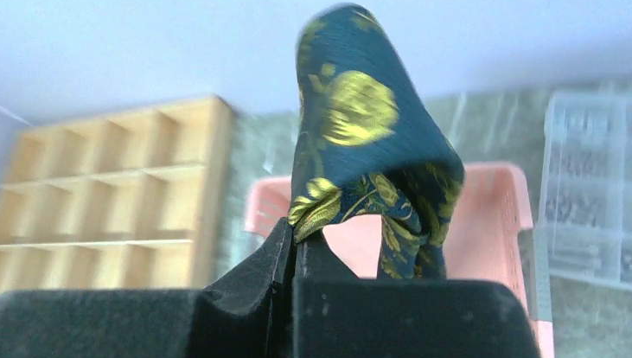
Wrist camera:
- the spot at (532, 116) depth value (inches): 17.9
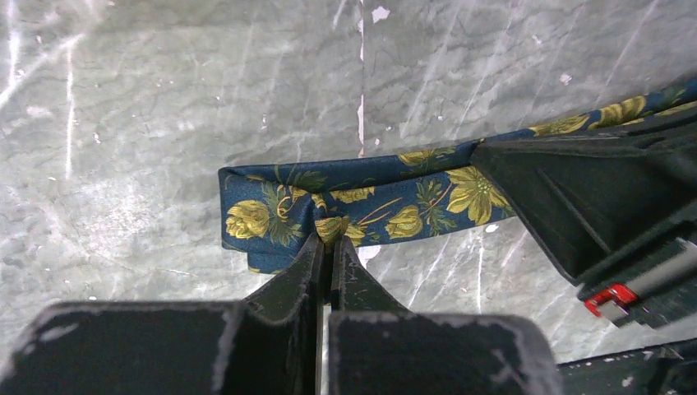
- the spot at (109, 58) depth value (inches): 5.9
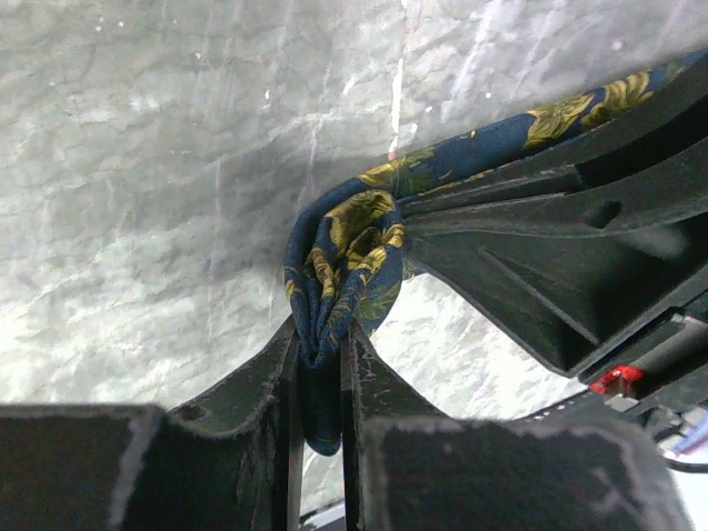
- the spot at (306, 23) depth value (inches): 5.8
